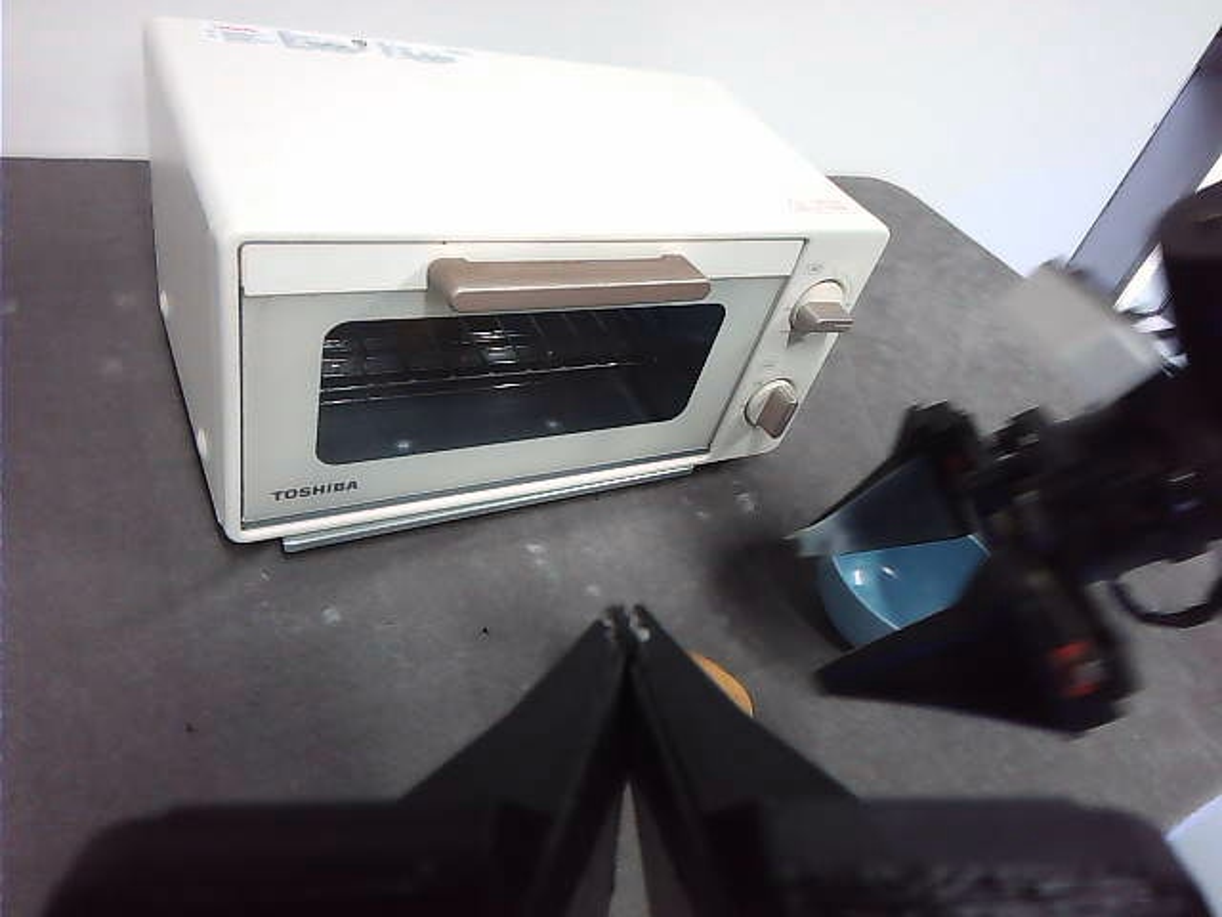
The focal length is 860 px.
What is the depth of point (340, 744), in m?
0.404
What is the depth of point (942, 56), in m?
1.112
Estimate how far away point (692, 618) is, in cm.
51.7
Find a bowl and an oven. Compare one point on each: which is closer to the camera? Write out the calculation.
Bowl: pixel (898, 574), depth ≈ 55.9 cm
Oven: pixel (518, 285), depth ≈ 37.0 cm
Comparison: 37.0 < 55.9
Closer to the camera: oven
